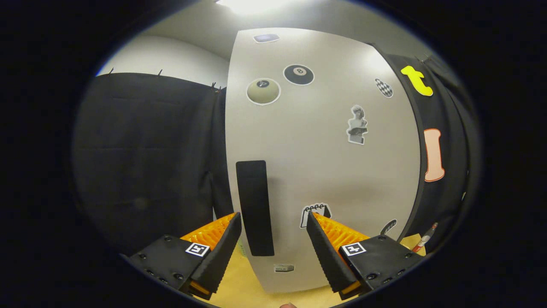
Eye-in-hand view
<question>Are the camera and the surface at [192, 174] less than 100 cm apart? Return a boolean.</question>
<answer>True</answer>
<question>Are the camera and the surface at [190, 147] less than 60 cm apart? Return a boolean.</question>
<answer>False</answer>
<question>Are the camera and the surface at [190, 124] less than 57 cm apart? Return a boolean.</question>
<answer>False</answer>
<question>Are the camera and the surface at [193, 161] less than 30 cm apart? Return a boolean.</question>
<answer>False</answer>
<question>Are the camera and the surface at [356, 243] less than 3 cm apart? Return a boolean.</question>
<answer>False</answer>
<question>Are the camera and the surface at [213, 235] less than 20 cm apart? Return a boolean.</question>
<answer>True</answer>
